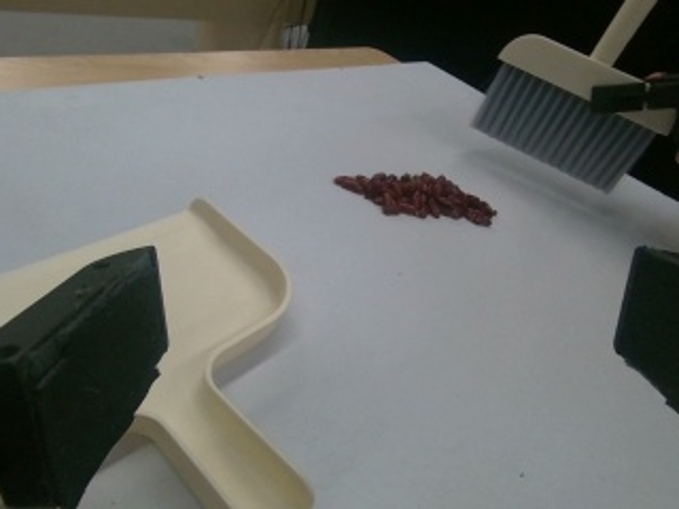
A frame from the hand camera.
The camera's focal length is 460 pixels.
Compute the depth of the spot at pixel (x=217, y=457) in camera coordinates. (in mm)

181 mm

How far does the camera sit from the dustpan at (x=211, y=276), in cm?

24.7 cm

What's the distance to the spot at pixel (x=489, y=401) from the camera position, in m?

0.241 m

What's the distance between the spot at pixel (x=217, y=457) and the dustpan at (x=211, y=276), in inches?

3.8 in

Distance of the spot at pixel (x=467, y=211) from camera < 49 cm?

Yes

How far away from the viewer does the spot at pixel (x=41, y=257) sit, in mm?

230 mm

